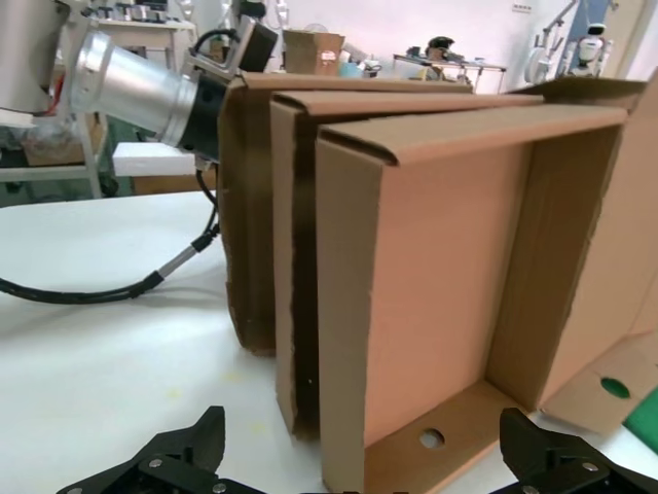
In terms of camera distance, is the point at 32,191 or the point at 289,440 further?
the point at 32,191

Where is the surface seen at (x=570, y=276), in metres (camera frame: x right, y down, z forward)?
(0.167, 0.019, 0.280)

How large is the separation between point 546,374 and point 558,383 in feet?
0.134

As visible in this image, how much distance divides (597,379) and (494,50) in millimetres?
6156

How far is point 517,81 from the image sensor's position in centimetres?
582.8

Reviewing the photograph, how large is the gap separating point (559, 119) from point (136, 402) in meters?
0.355

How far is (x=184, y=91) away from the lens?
356 millimetres

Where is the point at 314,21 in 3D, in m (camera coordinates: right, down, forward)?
(-0.192, -2.550, 4.472)

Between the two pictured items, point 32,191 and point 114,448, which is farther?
point 32,191

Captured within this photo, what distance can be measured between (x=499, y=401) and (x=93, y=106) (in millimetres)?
432

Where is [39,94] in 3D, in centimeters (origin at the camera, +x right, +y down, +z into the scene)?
(-23.5, -12.5, 32.0)

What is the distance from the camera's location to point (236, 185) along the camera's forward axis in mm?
322

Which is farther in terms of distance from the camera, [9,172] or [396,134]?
[9,172]

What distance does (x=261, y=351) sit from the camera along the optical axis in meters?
0.381

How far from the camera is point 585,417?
0.332 m

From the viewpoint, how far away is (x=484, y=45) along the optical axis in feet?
17.648

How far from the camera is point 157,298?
1.466 feet

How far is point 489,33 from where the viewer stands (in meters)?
5.325

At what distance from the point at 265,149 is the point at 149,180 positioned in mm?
1599

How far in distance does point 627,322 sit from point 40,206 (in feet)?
2.583

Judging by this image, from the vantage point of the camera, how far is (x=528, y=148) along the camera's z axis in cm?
27.5

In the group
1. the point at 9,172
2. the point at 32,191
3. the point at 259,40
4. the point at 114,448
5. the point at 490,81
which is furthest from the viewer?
the point at 490,81

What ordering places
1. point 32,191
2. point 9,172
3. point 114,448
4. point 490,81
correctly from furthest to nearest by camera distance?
point 490,81, point 32,191, point 9,172, point 114,448
